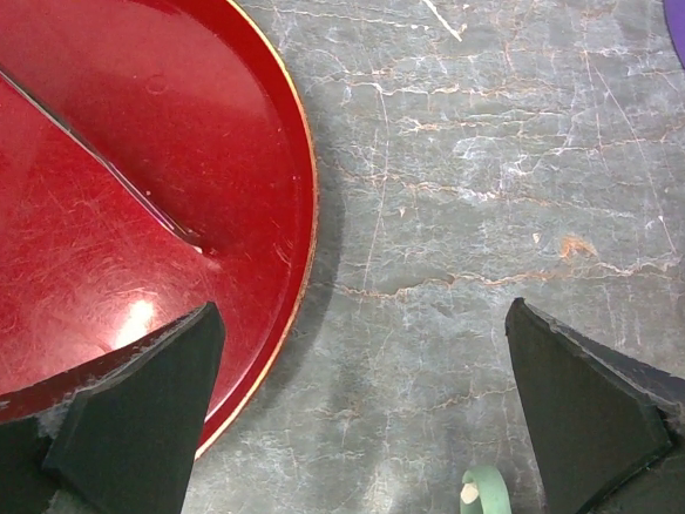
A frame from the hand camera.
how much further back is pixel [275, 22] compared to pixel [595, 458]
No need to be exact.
With pixel [595, 458] set to zero depth, pixel [275, 22] sits at 20 centimeters.
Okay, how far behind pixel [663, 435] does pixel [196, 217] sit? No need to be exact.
The depth of pixel [196, 217] exceeds that of pixel [663, 435] by 19 centimeters.
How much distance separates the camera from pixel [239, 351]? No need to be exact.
Pixel [239, 351] lies at roughly 24 centimeters from the camera.
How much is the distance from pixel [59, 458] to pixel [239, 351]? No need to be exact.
The direct distance between pixel [59, 458] and pixel [239, 351] works out to 17 centimeters.
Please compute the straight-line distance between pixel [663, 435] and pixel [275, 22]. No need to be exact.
The distance separating pixel [663, 435] and pixel [275, 22] is roughly 28 centimeters.
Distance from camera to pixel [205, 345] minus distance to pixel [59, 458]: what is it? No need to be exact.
The additional distance from the camera to pixel [205, 345], beyond pixel [59, 458], is 6 centimeters.
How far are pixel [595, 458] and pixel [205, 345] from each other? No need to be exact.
Between pixel [595, 458] and pixel [205, 345], the distance is 9 centimeters.
